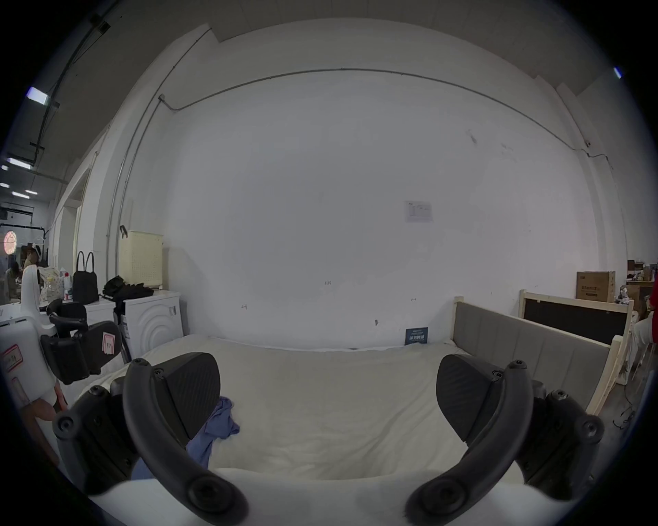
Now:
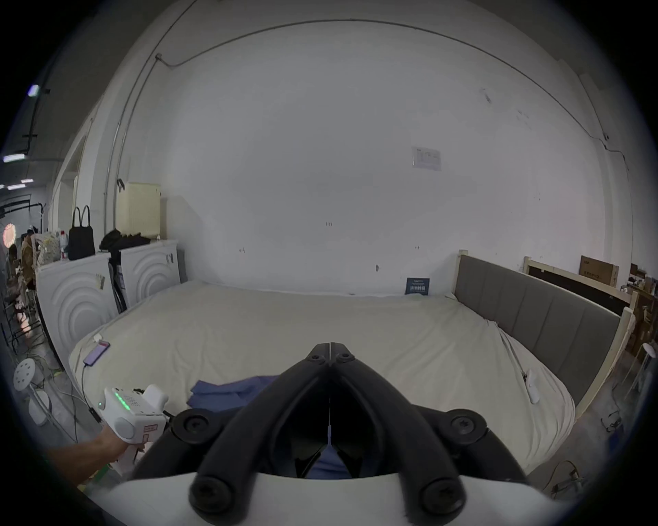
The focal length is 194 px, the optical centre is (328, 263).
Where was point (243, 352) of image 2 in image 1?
[253, 413]
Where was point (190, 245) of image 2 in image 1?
[192, 297]
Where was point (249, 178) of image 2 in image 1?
[250, 237]
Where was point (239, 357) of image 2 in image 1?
[250, 418]
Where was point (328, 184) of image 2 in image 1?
[326, 244]
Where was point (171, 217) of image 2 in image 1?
[173, 268]
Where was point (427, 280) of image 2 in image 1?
[425, 329]
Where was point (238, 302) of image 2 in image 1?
[242, 360]
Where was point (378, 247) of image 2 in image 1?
[376, 303]
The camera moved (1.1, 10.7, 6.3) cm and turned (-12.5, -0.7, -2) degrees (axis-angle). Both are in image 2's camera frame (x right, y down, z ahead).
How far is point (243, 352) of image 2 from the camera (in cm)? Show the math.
Same point in image 1: (253, 413)
Lens distortion: too large to triangulate
Estimated depth: about 61.3 cm
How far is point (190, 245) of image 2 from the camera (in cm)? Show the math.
Same point in image 1: (192, 297)
Lens distortion: too large to triangulate
Estimated depth: about 143.0 cm
